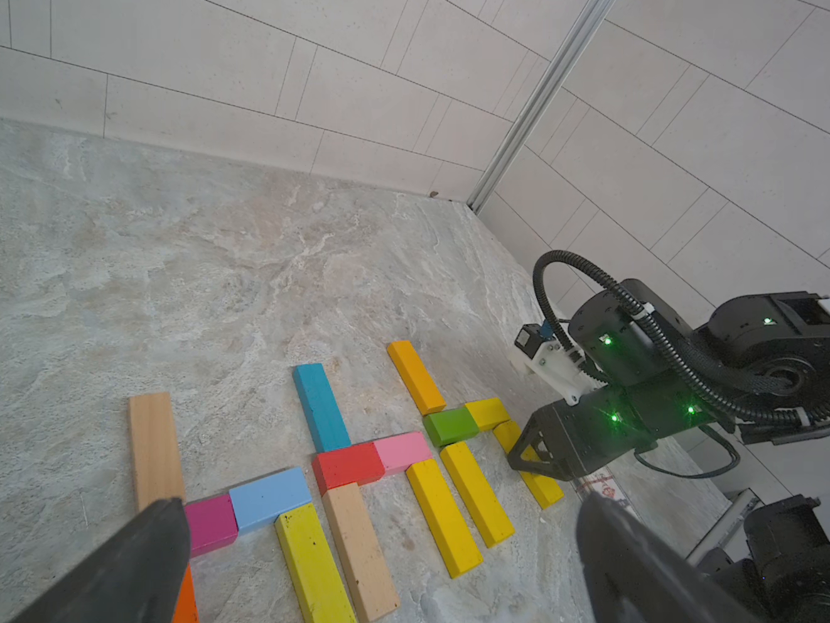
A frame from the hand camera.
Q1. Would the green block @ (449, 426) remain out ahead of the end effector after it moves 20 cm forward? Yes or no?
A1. Yes

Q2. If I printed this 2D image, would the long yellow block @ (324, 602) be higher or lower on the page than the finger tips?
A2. Lower

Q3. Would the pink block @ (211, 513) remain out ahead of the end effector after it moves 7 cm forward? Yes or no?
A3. Yes

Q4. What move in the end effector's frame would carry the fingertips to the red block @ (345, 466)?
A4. Left by 3.4 cm / down by 21.9 cm / forward by 19.6 cm

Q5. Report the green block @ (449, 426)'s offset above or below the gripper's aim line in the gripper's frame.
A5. Down by 25.7 cm

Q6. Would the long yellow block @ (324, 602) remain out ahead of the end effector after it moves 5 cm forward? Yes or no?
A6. Yes

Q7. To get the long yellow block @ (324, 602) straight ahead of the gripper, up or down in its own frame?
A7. Down

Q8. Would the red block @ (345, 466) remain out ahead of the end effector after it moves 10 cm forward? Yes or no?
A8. Yes

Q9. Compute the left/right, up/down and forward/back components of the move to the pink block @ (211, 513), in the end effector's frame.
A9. Left by 12.3 cm / down by 18.7 cm / forward by 13.2 cm

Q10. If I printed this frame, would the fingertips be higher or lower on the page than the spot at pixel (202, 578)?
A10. Higher

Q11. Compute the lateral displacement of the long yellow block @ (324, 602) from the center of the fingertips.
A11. Left by 4.1 cm

